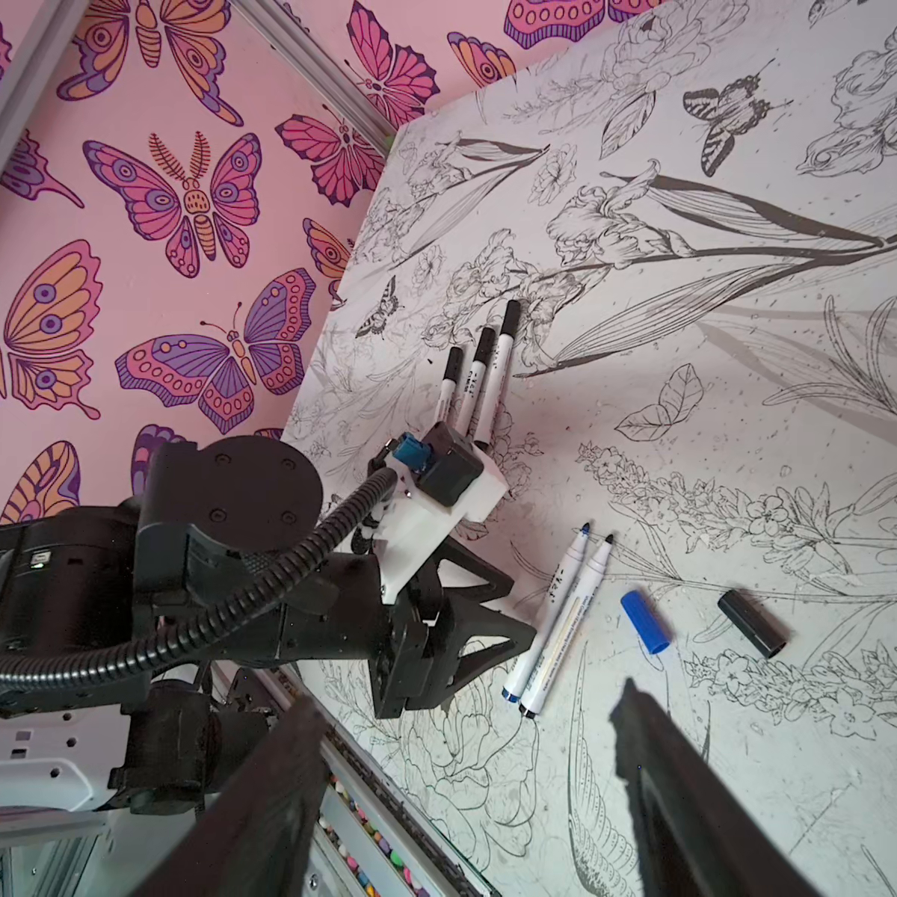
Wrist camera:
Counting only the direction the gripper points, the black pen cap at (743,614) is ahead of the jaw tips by 139 millimeters.
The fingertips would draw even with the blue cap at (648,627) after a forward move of 159 millimeters.
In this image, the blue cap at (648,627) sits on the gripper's right.
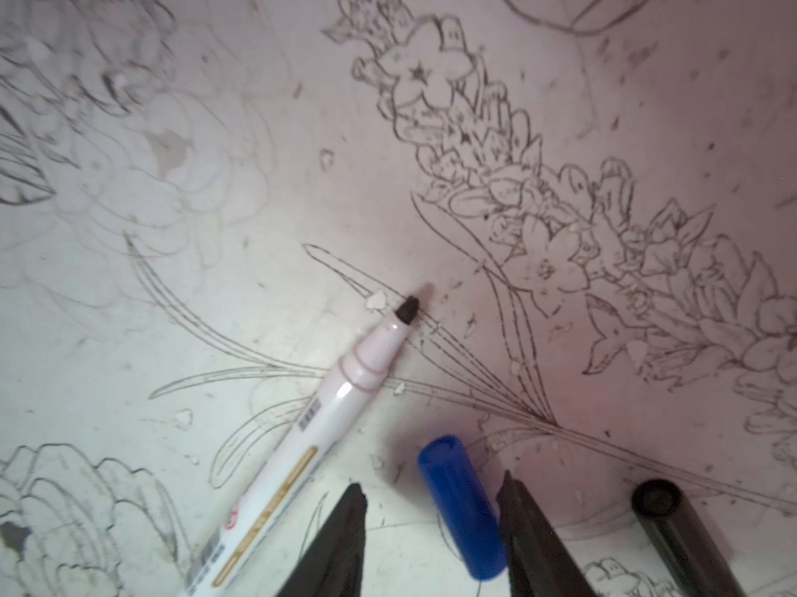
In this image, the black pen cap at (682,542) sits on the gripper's right.
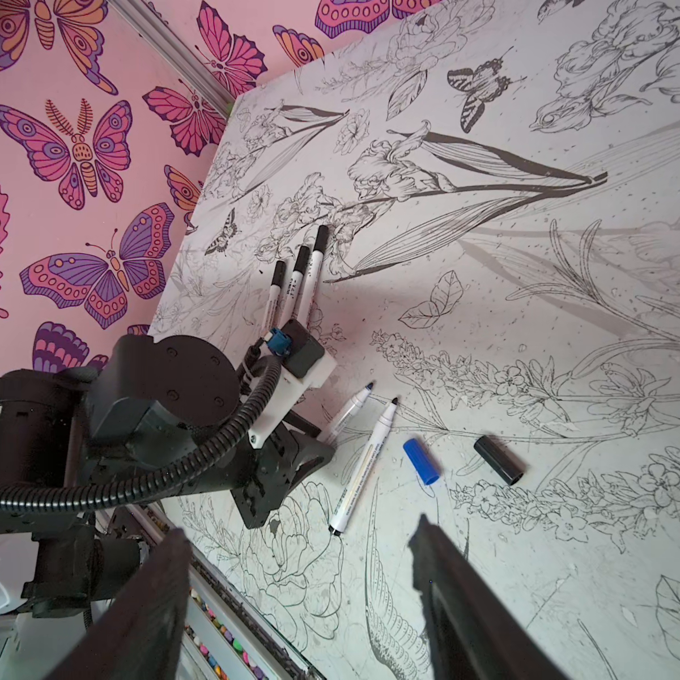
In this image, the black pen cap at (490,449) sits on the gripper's right.
